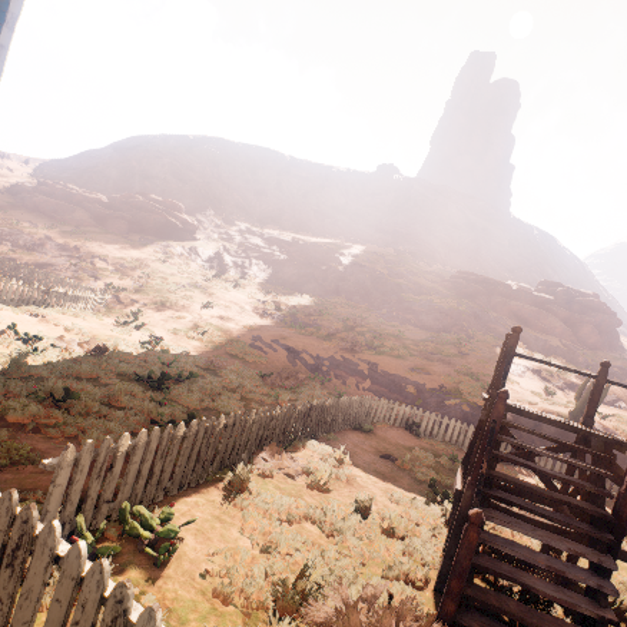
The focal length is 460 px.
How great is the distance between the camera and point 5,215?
39.8m

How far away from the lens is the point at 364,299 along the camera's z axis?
1688 inches

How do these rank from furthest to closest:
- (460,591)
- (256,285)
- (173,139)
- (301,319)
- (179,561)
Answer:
(173,139) > (256,285) > (301,319) > (179,561) > (460,591)

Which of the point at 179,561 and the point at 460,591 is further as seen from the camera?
the point at 179,561

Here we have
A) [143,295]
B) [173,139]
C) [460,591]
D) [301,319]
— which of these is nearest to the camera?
[460,591]

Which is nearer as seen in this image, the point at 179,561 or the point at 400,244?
the point at 179,561

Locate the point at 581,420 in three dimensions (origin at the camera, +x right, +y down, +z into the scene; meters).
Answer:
(4.60, 1.81, 7.26)

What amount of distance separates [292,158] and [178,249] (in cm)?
3664

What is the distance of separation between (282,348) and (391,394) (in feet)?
20.4

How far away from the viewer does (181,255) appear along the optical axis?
43074 millimetres

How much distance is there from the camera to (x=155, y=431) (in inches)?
213

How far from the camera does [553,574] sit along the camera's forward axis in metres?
6.77

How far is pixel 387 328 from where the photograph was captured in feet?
110

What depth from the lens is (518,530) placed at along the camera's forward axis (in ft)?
15.7

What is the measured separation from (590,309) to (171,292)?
39226 mm

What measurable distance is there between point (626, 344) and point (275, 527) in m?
55.4

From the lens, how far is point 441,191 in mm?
73063

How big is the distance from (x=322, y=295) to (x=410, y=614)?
39.7 m

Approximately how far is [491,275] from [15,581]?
6251 centimetres

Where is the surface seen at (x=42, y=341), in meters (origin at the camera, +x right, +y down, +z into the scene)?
(-8.17, 0.89, 15.03)

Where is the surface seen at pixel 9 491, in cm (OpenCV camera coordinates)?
(-202, 121, 327)

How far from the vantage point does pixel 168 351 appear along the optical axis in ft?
55.8

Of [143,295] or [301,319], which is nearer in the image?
[143,295]
